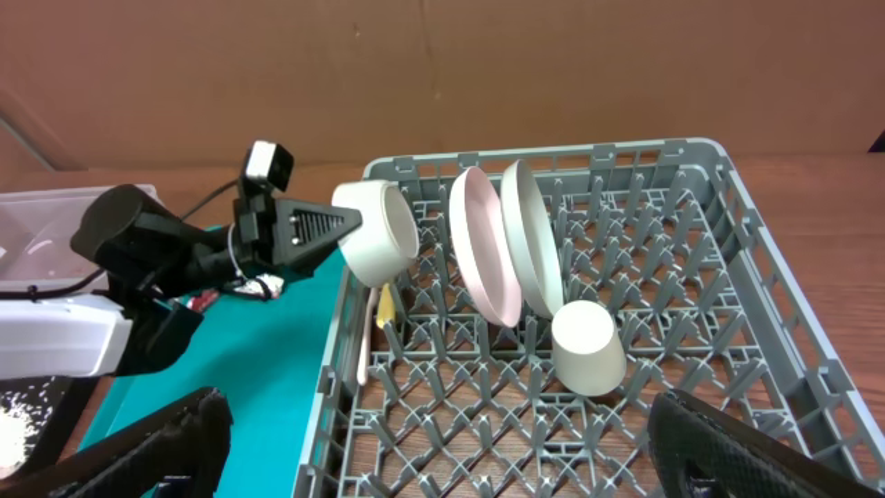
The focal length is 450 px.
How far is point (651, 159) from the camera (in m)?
0.638
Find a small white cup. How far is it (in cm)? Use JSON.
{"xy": [379, 248], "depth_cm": 43.9}
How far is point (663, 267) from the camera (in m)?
0.589
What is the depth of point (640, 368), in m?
0.453
